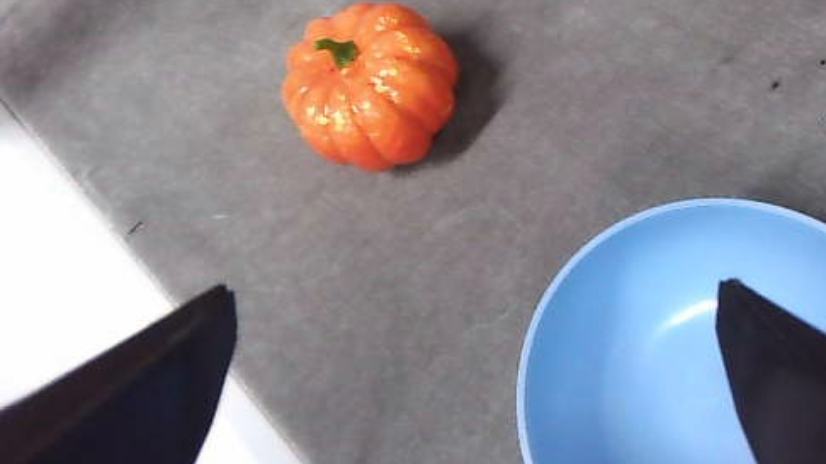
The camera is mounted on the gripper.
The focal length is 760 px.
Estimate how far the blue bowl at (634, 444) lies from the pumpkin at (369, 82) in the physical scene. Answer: approx. 18.4 cm
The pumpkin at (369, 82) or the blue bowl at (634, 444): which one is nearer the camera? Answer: the blue bowl
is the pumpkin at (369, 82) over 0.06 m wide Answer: yes
